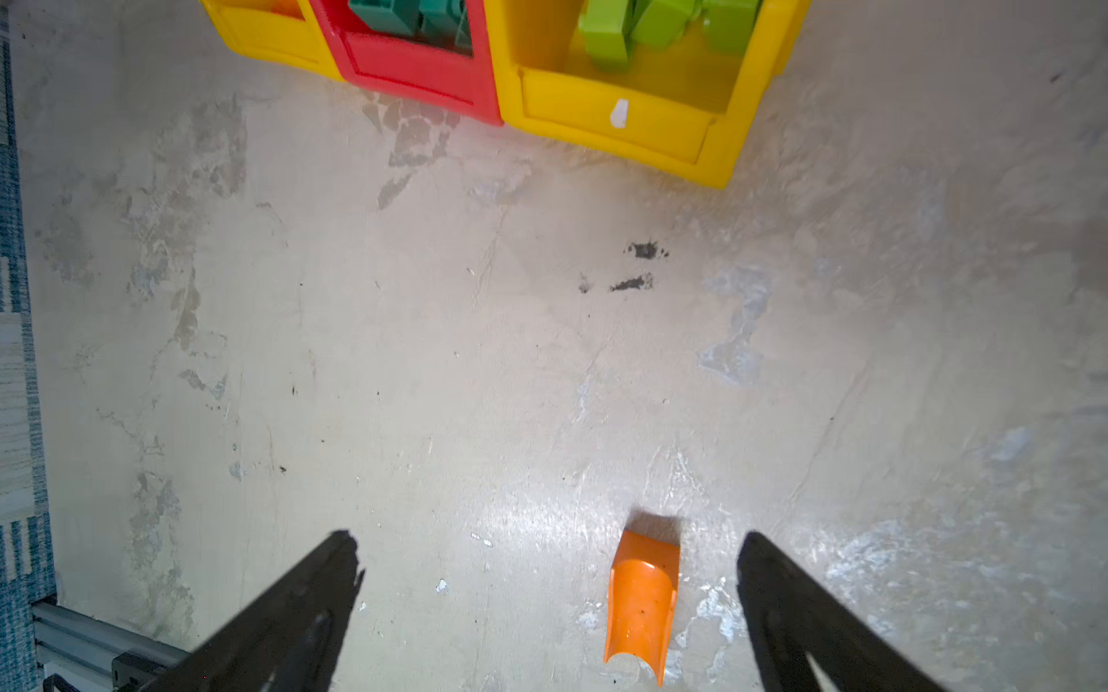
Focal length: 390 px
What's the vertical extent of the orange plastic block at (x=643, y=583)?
~2.9 cm.
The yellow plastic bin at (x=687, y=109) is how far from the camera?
~16.3 cm.
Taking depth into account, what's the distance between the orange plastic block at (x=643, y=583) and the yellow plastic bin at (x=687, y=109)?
~20.8 cm.
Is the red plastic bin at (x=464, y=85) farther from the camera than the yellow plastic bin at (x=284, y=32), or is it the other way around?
The yellow plastic bin.
